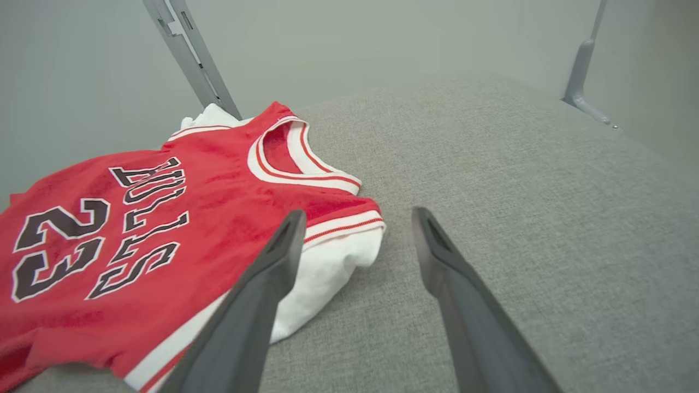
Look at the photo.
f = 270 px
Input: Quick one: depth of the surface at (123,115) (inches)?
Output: The depth is 25.8 in.
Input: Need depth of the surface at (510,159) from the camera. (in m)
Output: 0.223 m or so.
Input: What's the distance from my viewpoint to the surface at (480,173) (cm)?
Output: It's roughly 21.6 cm from the lens.
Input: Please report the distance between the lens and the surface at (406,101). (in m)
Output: About 0.334 m from the camera.
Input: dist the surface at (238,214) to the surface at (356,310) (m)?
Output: Roughly 0.116 m.
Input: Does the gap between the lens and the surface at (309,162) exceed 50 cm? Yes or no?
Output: No
